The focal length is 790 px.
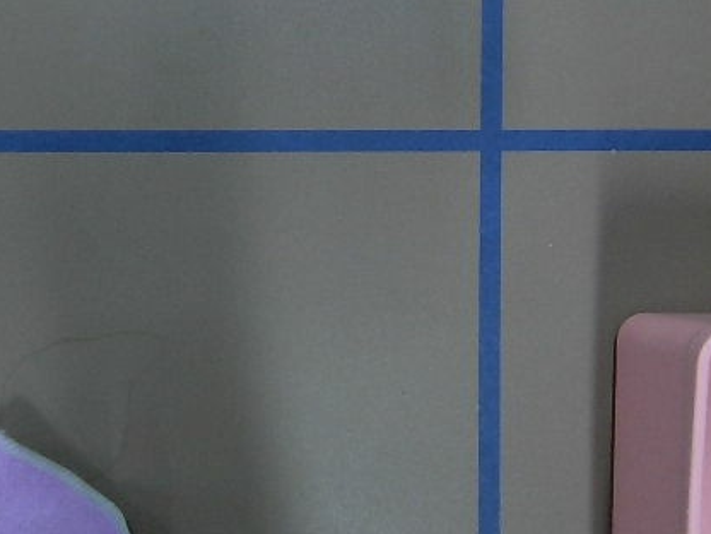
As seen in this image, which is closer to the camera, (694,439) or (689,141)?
(694,439)

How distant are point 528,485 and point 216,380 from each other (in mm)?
153

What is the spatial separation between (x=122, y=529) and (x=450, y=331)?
6.85 inches

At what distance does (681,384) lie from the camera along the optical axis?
11.34 inches

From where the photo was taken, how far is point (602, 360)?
14.67 inches

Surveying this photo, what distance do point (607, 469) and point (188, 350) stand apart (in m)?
0.202

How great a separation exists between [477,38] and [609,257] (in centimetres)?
11.8

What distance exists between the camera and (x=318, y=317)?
36.8cm

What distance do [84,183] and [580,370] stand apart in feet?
0.805

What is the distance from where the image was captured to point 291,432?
37.1cm

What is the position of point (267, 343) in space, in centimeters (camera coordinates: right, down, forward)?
(-4.1, 3.5, 36.8)

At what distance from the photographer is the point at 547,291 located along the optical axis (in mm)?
370

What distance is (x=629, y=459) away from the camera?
34.9 cm

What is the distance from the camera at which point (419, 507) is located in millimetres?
375

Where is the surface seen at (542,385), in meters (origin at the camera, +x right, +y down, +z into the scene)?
(0.086, 0.055, 0.373)

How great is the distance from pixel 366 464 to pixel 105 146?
19.1 centimetres

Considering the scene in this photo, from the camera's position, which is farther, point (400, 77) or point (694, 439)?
point (400, 77)

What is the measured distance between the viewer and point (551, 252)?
1.210 ft

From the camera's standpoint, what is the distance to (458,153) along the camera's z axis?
36.5 cm

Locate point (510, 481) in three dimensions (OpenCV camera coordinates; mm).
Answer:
(72, 99, 375)

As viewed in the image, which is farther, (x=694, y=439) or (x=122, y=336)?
(x=122, y=336)
